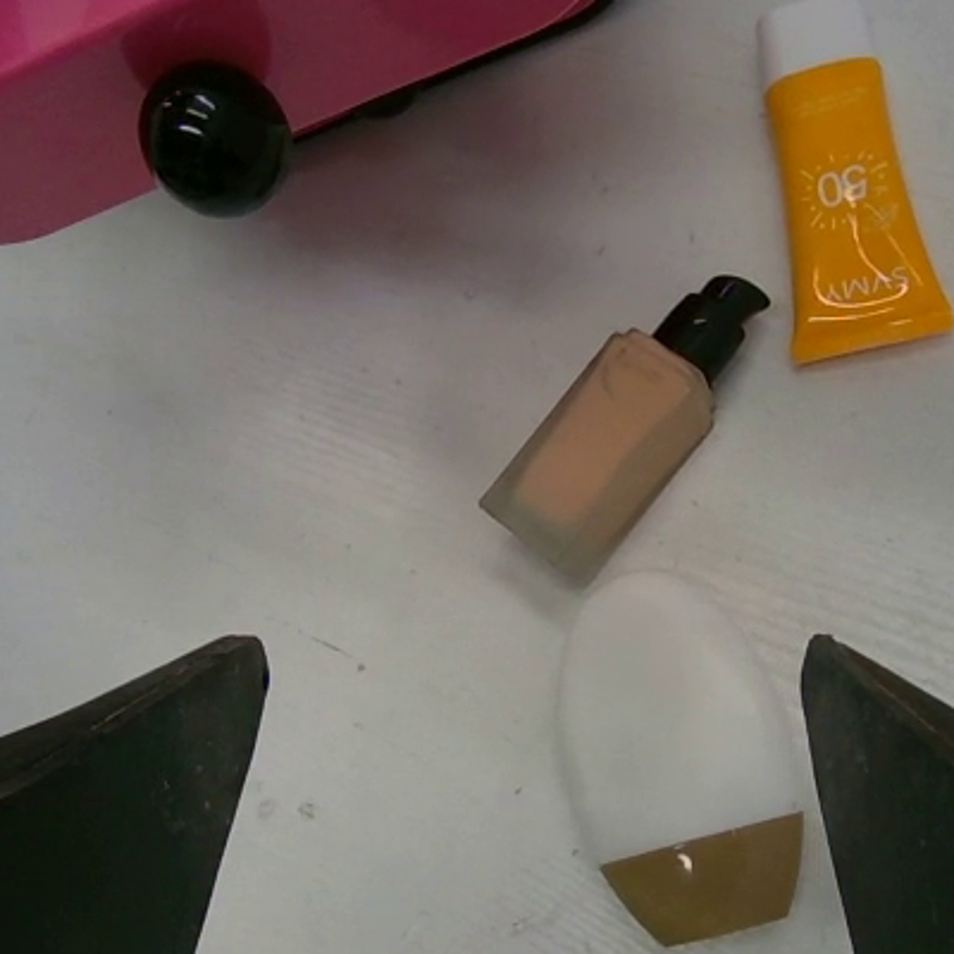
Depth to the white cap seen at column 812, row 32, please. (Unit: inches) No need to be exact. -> 11in
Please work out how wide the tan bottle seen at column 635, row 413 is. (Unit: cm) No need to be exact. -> 4cm
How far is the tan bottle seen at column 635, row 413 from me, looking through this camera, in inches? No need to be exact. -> 10in
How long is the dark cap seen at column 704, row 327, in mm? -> 29mm
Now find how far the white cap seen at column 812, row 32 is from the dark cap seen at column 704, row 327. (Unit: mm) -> 105mm
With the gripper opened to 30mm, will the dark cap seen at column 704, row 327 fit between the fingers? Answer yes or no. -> yes
